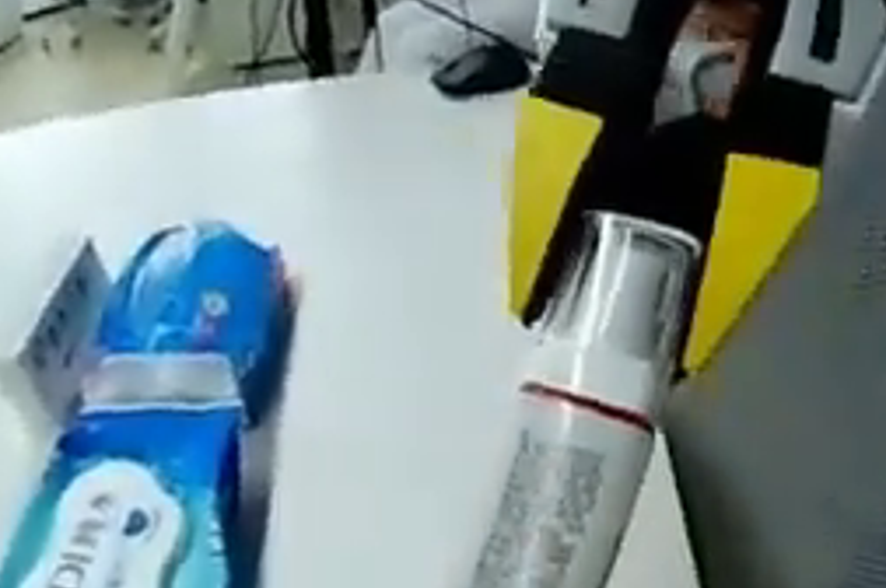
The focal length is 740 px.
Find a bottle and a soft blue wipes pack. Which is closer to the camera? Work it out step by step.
Bottle: pixel (600, 372), depth ~ 14.1 cm
Soft blue wipes pack: pixel (124, 565), depth ~ 27.6 cm
Depths: 14.1 < 27.6
Closer to the camera: bottle
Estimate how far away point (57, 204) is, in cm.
57.8
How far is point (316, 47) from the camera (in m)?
0.962
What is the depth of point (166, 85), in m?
2.863
